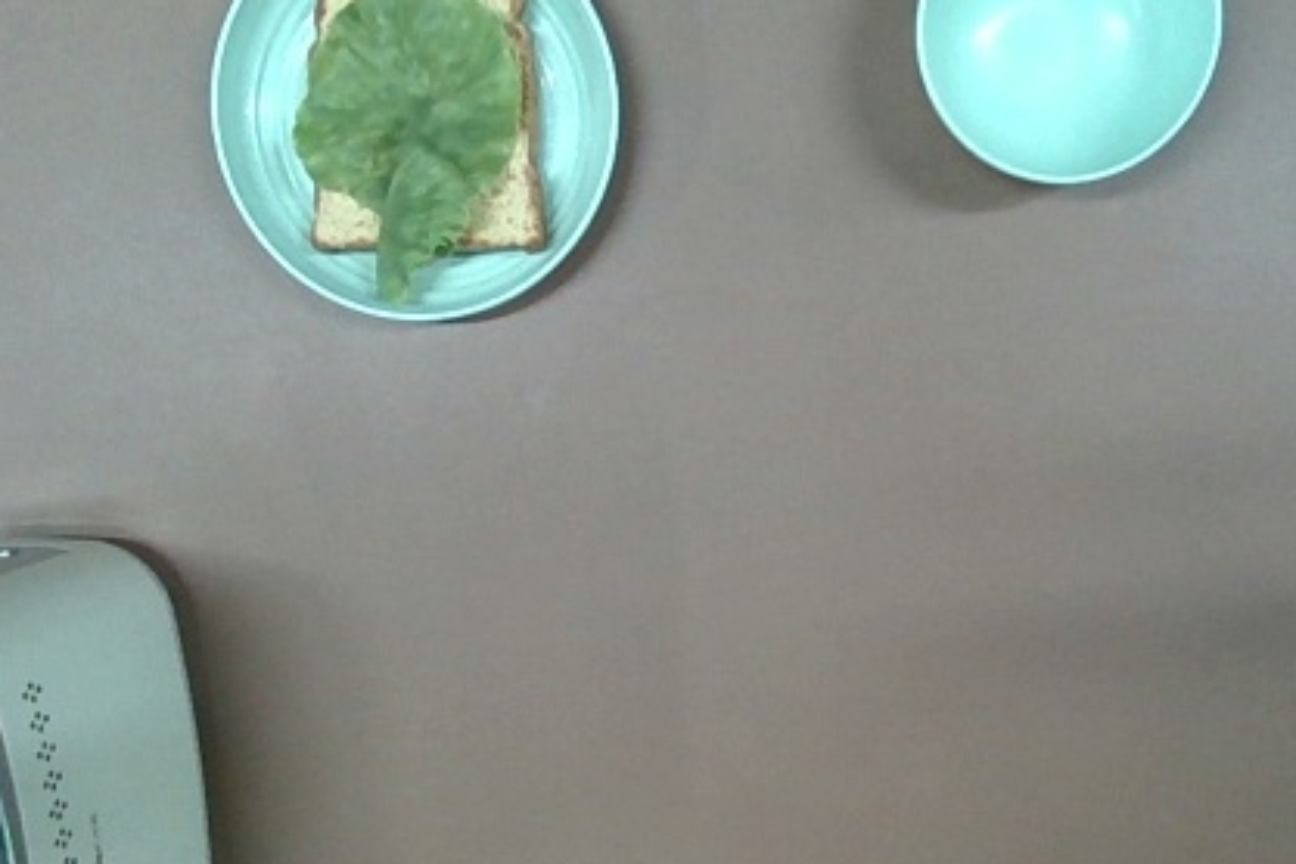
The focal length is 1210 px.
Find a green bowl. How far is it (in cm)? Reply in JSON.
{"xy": [1070, 7], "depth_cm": 57.3}
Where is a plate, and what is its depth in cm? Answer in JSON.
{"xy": [268, 23], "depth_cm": 58.4}
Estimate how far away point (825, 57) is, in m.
0.590
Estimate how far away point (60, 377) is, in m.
0.630
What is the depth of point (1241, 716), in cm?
63.9
